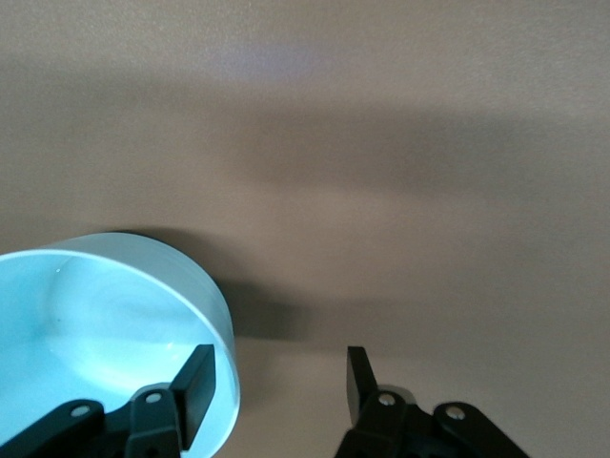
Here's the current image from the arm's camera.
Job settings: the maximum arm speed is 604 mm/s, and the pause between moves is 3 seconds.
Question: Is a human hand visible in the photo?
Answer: No, a human hand is not visible in the photo.

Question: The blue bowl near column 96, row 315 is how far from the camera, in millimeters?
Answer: about 180 millimetres

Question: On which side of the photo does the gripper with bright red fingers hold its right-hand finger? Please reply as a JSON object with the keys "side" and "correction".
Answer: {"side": "right of centre, at the bottom edge", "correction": "The gripper fingers are black, not bright red."}

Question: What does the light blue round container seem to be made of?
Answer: The container seems to be made of smooth plastic.

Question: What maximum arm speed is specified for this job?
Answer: The maximum arm speed specified for this job is 604 mm/s.

